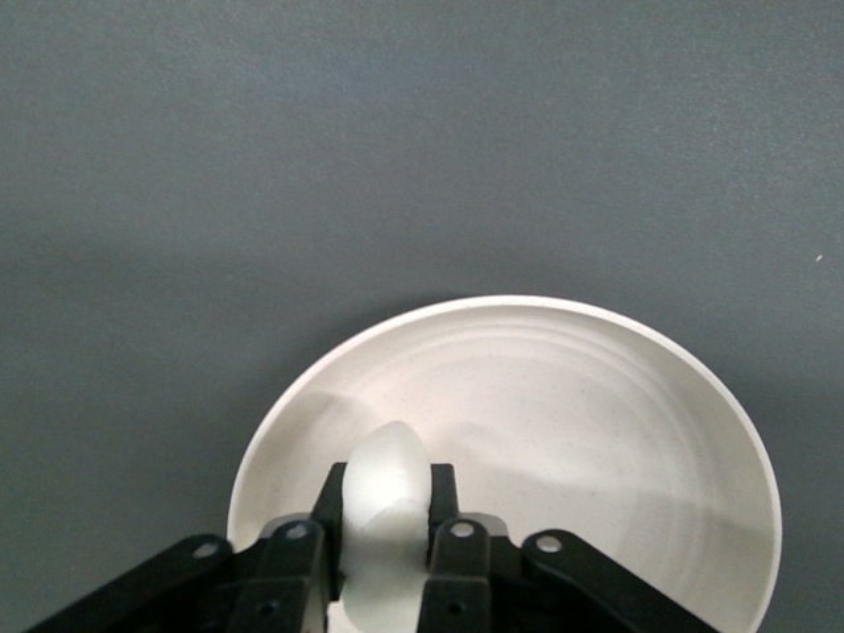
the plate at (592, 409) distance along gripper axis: 3.4cm
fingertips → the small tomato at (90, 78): not in the image
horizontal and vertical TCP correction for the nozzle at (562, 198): not visible
